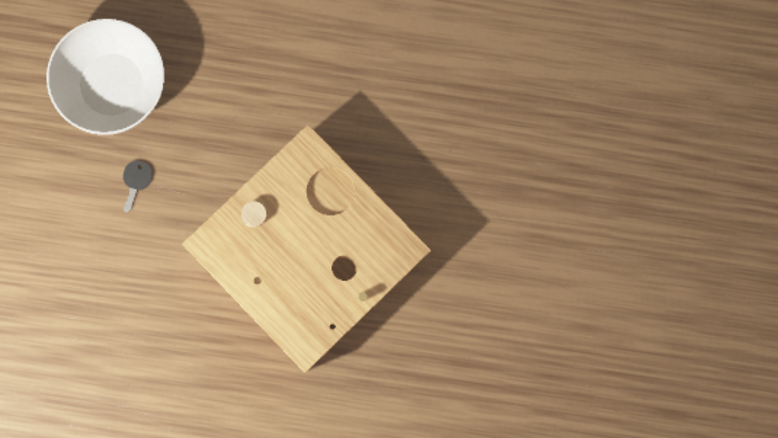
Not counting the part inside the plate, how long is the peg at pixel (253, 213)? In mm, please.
10 millimeters.
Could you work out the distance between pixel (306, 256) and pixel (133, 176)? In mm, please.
166 millimeters.
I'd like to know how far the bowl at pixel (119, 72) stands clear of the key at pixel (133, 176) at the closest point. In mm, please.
30 millimeters.
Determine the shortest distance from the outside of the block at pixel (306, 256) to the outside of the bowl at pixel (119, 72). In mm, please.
97 millimeters.
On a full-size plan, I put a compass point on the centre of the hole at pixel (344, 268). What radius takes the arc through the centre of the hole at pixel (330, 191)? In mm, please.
63 millimeters.
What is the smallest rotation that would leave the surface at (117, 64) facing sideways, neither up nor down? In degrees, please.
90°.
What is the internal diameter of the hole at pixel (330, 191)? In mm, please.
39 millimeters.
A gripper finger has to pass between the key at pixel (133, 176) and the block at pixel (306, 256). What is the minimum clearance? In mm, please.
57 millimeters.
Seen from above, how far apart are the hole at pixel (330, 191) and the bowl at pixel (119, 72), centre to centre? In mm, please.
208 millimeters.
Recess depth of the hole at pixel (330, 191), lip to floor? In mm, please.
6 millimeters.
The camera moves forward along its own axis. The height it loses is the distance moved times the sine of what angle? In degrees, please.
83°.
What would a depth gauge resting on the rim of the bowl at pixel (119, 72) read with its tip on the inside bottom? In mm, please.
30 millimeters.
